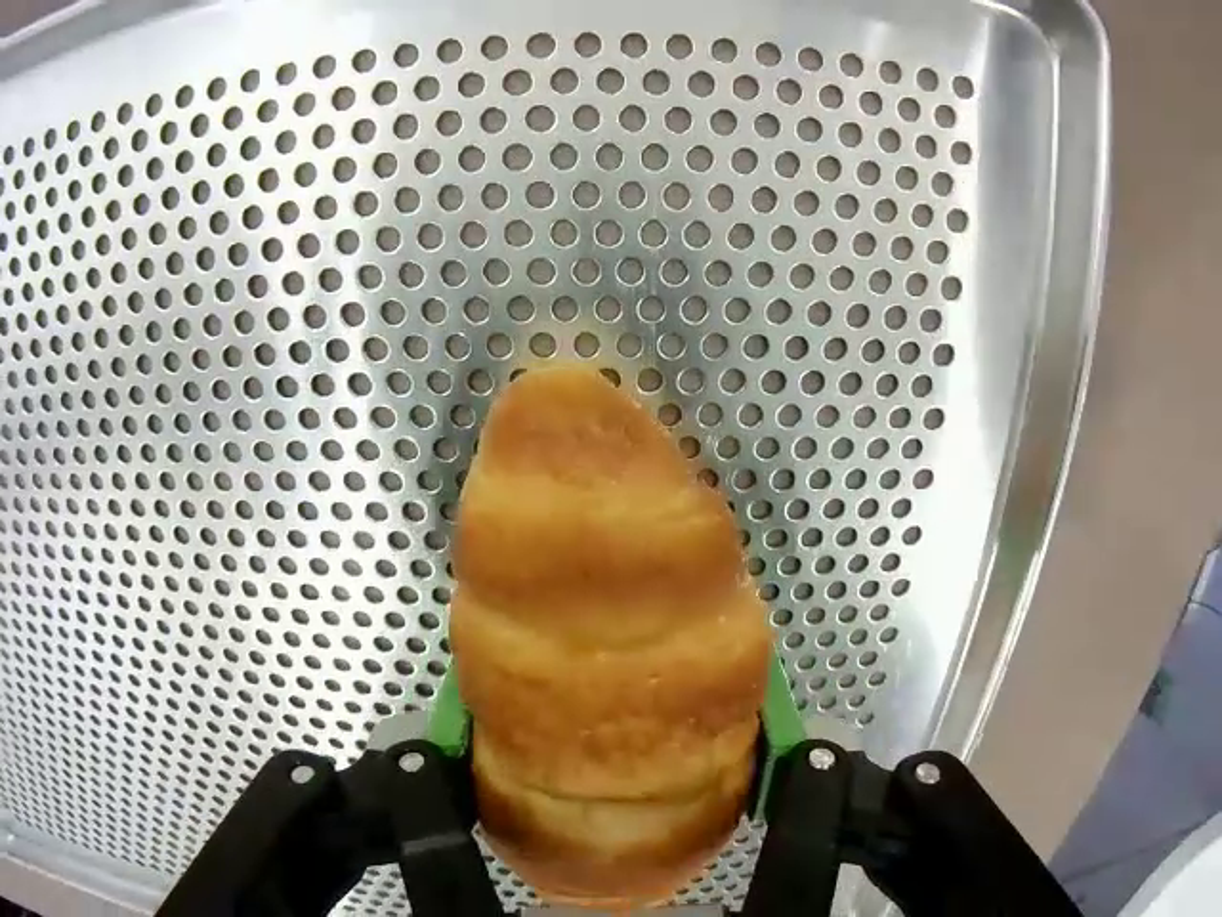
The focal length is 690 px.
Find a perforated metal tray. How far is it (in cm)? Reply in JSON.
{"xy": [298, 224], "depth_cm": 11.7}
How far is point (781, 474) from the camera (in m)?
0.141
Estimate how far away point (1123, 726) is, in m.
0.182
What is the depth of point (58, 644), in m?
0.157
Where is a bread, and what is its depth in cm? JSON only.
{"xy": [608, 621], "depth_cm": 9.8}
